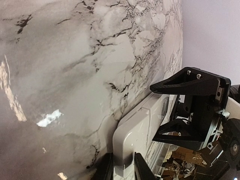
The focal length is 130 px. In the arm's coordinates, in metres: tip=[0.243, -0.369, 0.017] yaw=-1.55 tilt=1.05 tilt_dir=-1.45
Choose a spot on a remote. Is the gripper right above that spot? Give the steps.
Remote: pixel (139, 125)
Spot straight below the gripper: (123, 158)
Gap right in the image ≈ 0.017 m
Gap up in the image ≈ 0.025 m
Image right, in the arm's axes = (cos(yaw), sin(yaw)) = (cos(-1.55), sin(-1.55)) = (0.021, -1.000)
Image up, in the arm's axes = (-sin(yaw), cos(yaw)) = (1.000, 0.021)
Move = gap right * image right + gap up * image up = 0.017 * (0.021, -1.000) + 0.025 * (1.000, 0.021) = (0.025, -0.016) m
New position = tip + move = (0.243, -0.369) + (0.025, -0.016) = (0.268, -0.385) m
Length of the move = sqrt(0.025^2 + (-0.016)^2) = 0.030 m
Lined up (within 0.02 m)? 0.030 >= 0.02, so no
